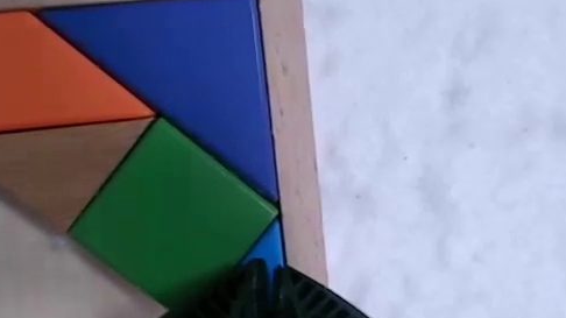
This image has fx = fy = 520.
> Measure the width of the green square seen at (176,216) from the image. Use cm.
Approximately 3.5 cm.
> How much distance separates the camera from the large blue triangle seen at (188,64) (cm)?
Looks like 12.5 cm.
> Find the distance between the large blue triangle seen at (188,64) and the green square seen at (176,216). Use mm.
It's about 36 mm.
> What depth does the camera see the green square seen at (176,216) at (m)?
0.129 m, roughly.
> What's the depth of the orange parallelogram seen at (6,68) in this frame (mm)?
Approximately 123 mm.
